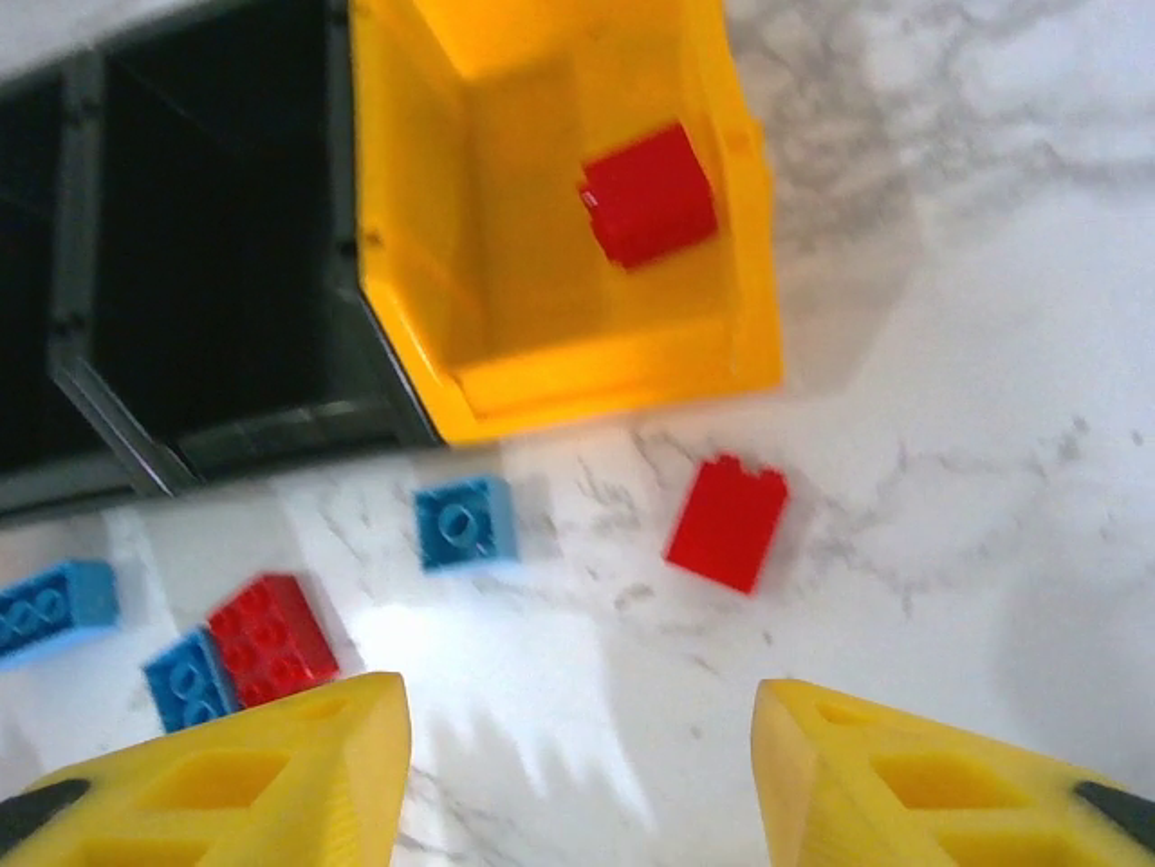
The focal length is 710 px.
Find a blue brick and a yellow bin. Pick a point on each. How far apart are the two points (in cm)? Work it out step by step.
Blue brick: pixel (62, 605), depth ≈ 30.5 cm
Yellow bin: pixel (488, 98), depth ≈ 31.4 cm
Gap across the image ≈ 28.9 cm
Depth gap = 31.4 - 30.5 = 0.9 cm
Total distance = sqrt(gap across the image^2 + depth gap^2) = sqrt(28.9^2 + 0.9^2) = 28.9 cm
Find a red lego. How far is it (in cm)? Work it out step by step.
Position in the image: (731, 513)
Edges: (707, 576), (748, 474)
Apparent size = sqrt((748 - 707)^2 + (576 - 474)^2) = 110 px
Real size ≈ 3.7 cm
Distance from the camera = focal length * real size / apparent size = 710 * 3.7 / 110 = 23.9 cm
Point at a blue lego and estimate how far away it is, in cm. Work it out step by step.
Position in the image: (462, 515)
Edges: (419, 529), (512, 517)
Apparent size = sqrt((512 - 419)^2 + (529 - 517)^2) = 94 px
Real size ≈ 3.5 cm
Distance from the camera = focal length * real size / apparent size = 710 * 3.5 / 94 = 26.4 cm
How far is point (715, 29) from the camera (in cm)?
20.9
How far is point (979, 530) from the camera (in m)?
0.229
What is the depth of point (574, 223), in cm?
29.0
